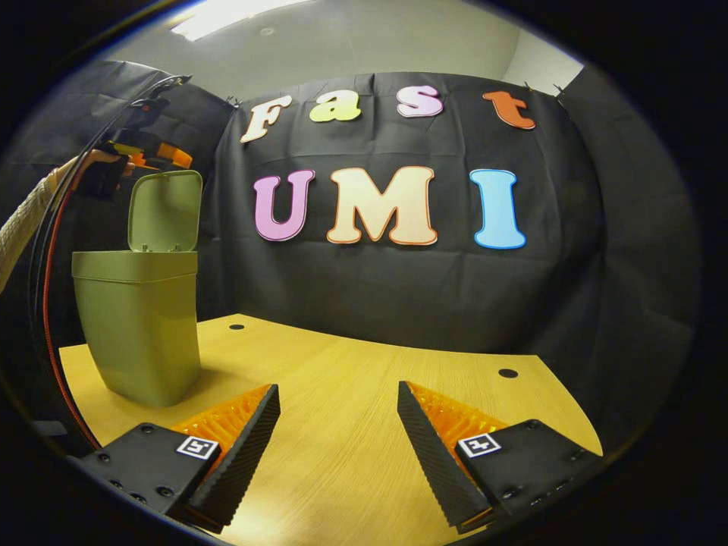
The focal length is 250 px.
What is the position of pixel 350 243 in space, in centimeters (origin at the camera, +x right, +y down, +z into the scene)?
(-4.1, -11.0, 80.9)

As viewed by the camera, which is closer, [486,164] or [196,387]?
[196,387]

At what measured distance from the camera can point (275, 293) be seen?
2.989 ft

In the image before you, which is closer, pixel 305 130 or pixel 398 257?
pixel 398 257

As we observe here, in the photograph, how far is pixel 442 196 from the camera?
28.10 inches

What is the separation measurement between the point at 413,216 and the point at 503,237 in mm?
286

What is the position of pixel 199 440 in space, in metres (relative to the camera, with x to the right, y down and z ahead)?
(-0.057, 0.067, 0.053)

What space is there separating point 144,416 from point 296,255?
2.491ft

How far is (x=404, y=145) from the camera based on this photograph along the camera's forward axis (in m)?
0.752

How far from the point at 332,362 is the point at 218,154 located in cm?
127.4

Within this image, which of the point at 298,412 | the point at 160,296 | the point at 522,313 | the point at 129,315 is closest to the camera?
the point at 129,315

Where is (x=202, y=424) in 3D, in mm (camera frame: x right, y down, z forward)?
(-69, 74, 72)

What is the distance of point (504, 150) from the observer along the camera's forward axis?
64.1cm

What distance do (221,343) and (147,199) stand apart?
1.591 feet

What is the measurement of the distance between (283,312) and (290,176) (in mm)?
609

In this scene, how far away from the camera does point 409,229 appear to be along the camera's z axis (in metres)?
0.747

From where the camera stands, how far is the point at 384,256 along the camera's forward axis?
773 millimetres

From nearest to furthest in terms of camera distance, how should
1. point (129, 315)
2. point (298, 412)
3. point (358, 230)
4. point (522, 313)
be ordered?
1. point (129, 315)
2. point (298, 412)
3. point (522, 313)
4. point (358, 230)

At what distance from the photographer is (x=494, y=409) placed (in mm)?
337

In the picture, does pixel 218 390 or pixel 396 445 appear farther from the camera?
pixel 218 390

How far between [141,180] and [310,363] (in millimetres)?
623

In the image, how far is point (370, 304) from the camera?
2.577ft

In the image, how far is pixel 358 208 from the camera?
0.801 metres
